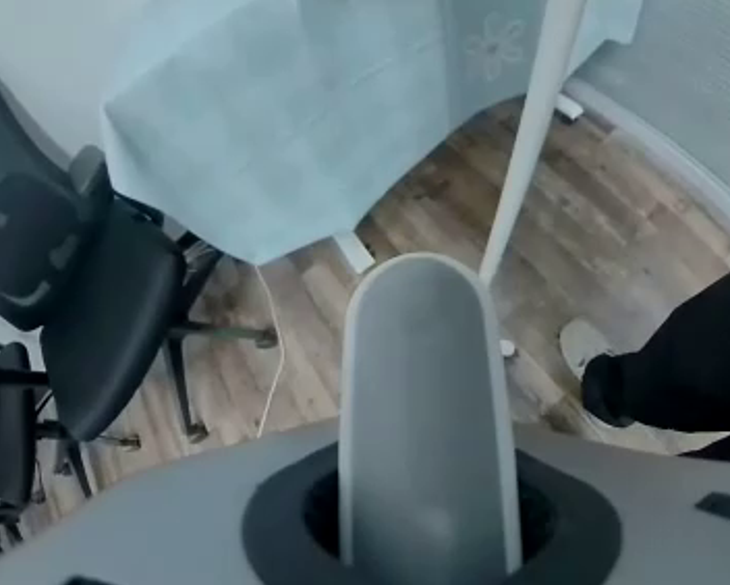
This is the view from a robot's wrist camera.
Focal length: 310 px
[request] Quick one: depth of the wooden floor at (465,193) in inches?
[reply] 37.6 inches
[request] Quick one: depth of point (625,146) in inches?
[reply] 32.4 inches
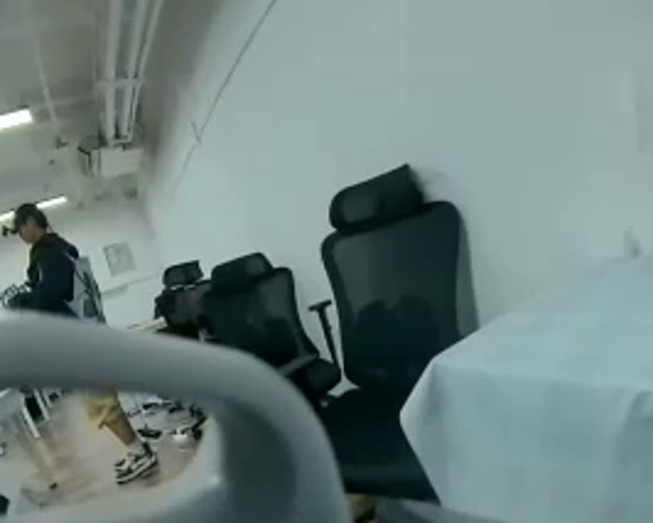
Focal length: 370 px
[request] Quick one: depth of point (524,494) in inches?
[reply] 14.4 inches
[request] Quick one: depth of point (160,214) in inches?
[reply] 141.9 inches
